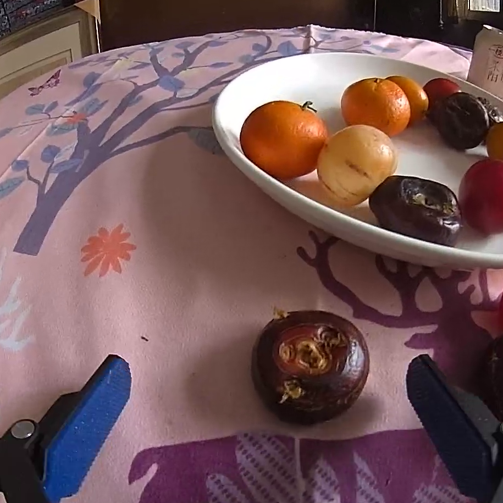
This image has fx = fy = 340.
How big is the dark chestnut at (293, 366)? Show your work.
Physical size ≈ 4.0 cm
Endpoints: (252, 365), (369, 370)
Apparent size = √((369 - 252)² + (370 - 365)²) = 117 px
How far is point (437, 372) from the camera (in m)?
0.09
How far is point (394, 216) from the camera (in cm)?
13.7
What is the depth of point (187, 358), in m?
0.13
